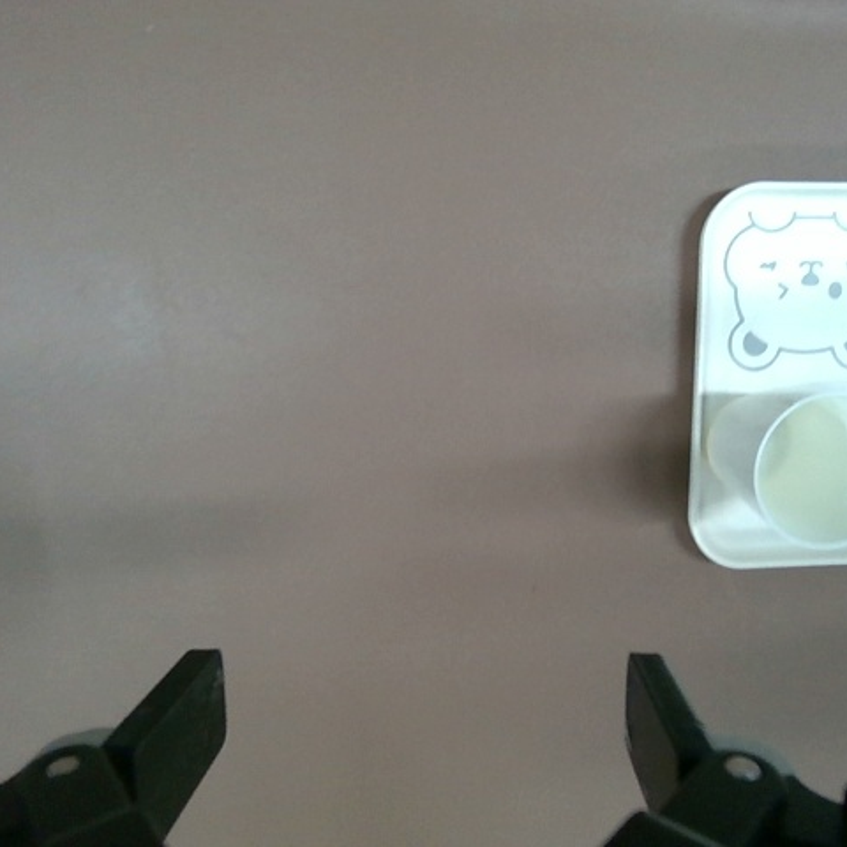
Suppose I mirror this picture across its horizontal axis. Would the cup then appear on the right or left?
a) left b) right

b

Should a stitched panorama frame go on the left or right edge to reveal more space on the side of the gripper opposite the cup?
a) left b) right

a

